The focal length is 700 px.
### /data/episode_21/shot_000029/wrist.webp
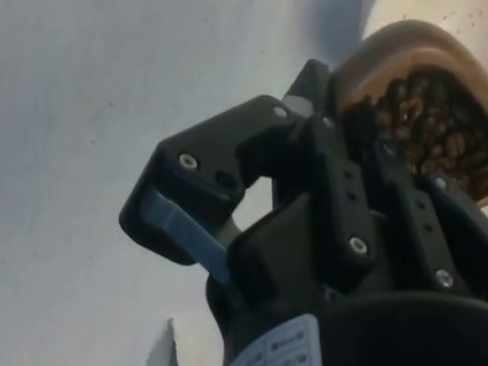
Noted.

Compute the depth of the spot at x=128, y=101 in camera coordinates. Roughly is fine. 463 mm
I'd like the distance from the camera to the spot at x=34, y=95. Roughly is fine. 450 mm
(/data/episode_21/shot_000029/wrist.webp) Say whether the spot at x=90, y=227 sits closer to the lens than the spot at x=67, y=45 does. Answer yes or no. no
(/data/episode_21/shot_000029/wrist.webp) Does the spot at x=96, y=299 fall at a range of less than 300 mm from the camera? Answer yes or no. no
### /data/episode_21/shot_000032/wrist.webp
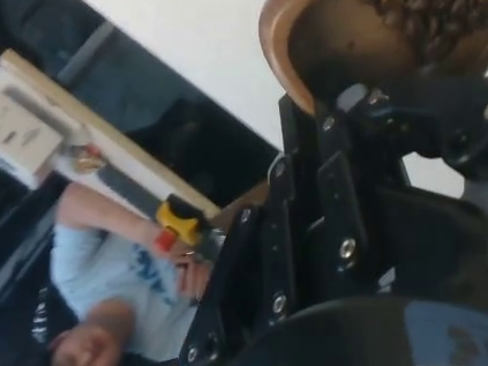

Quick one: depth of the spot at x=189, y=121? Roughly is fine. 1512 mm
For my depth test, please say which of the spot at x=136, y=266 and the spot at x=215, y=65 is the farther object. the spot at x=136, y=266
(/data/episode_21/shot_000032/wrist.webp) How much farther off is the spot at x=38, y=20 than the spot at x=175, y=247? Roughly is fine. 599 mm
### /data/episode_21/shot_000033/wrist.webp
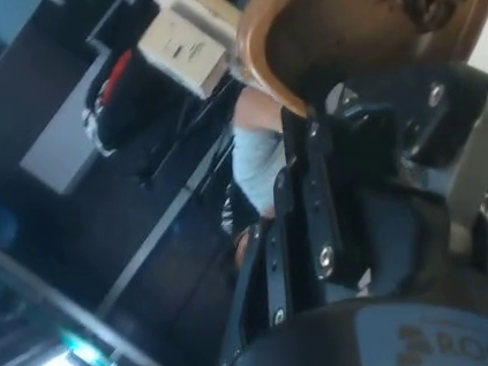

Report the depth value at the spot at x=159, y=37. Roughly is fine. 1389 mm
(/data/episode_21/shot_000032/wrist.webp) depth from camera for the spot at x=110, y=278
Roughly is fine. 1947 mm
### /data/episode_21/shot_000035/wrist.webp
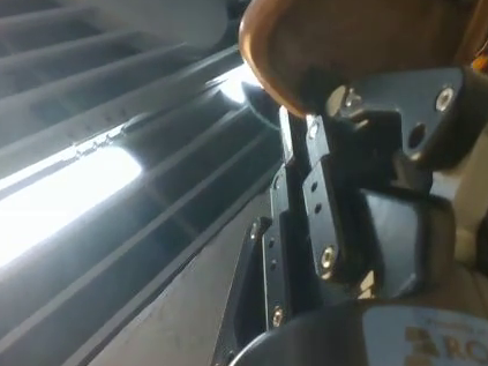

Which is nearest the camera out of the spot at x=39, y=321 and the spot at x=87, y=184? the spot at x=39, y=321
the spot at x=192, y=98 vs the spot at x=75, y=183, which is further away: the spot at x=192, y=98
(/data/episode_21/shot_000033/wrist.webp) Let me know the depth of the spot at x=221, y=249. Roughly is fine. 4823 mm
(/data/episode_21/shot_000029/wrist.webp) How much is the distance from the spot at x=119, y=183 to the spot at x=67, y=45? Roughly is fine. 112 mm
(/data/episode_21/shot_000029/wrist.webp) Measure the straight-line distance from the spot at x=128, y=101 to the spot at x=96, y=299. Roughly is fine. 193 mm
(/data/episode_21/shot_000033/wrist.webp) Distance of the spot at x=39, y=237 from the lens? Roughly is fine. 4802 mm
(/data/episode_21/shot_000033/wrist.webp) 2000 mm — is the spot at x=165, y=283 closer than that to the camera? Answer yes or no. no
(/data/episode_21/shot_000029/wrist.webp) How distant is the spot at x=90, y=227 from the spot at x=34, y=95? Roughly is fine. 119 mm
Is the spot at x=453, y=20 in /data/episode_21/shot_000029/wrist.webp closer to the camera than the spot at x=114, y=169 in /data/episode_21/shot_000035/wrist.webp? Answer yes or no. yes
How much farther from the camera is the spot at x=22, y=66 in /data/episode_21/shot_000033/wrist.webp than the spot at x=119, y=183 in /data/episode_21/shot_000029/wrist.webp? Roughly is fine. 4223 mm
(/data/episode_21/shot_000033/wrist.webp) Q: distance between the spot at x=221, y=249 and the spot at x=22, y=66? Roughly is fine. 1819 mm
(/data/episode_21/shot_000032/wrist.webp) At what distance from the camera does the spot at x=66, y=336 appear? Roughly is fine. 1832 mm
